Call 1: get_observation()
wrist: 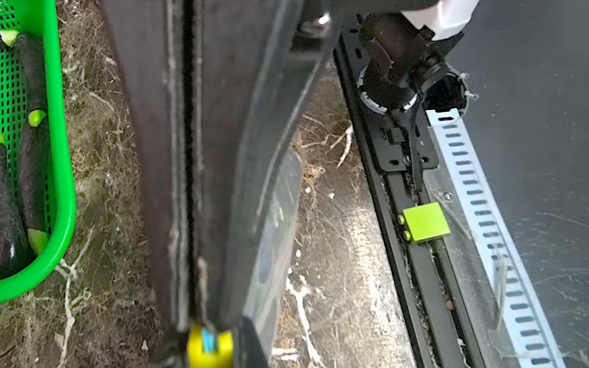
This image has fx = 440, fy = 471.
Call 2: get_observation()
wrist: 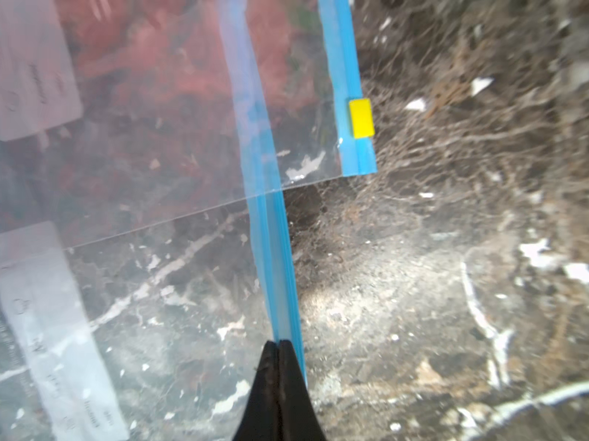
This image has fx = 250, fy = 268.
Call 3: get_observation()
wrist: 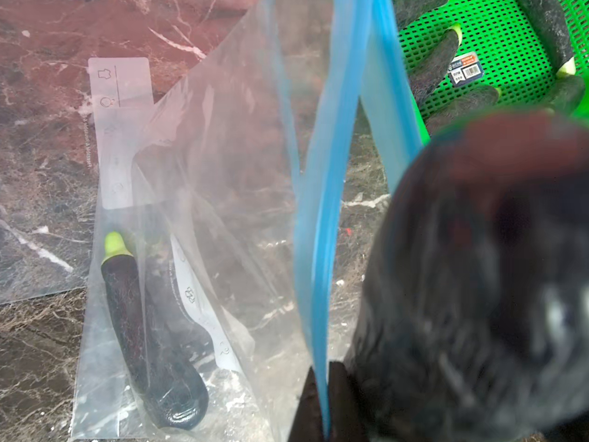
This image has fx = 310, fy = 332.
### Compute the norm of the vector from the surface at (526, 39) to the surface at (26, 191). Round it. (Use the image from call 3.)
61 cm or so.

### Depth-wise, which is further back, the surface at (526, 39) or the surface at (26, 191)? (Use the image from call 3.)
That would be the surface at (526, 39).

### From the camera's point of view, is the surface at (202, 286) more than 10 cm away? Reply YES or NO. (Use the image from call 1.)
NO.

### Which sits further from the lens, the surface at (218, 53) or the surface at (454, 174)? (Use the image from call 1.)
I think the surface at (454, 174).

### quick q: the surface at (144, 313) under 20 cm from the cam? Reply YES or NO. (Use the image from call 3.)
NO.

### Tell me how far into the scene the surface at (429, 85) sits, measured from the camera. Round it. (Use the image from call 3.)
The camera is 33 cm from the surface at (429, 85).

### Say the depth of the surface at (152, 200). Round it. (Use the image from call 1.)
It's 8 cm away.

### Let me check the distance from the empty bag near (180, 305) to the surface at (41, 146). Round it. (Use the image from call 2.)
About 11 cm apart.

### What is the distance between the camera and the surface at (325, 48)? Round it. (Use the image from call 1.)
It's roughly 10 cm from the lens.

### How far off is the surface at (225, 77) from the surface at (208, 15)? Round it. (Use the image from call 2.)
approx 3 cm

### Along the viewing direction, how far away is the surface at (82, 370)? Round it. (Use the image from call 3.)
Estimated at 30 cm.

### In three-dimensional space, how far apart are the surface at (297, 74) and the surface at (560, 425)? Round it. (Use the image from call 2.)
Straight line: 22 cm.

